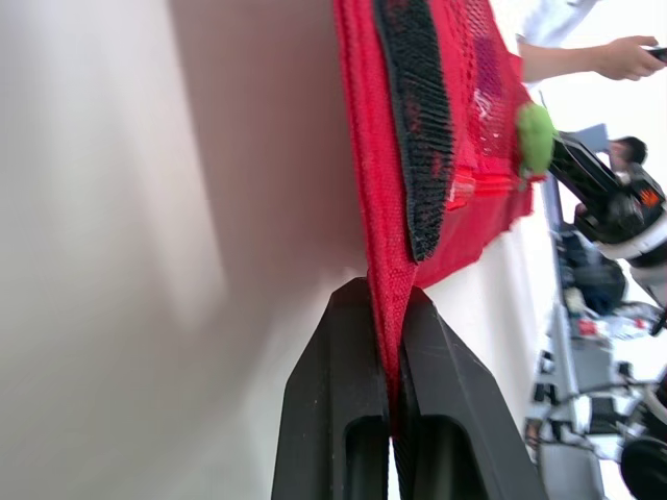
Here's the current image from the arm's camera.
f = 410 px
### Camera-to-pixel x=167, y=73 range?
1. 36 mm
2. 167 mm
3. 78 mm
3.

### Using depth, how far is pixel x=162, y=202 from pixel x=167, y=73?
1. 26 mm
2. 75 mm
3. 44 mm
1.

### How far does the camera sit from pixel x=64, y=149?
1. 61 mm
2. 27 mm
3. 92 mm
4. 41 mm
1.

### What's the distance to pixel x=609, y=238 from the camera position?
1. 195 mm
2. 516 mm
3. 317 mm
3.

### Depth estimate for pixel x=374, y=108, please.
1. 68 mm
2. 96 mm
1.

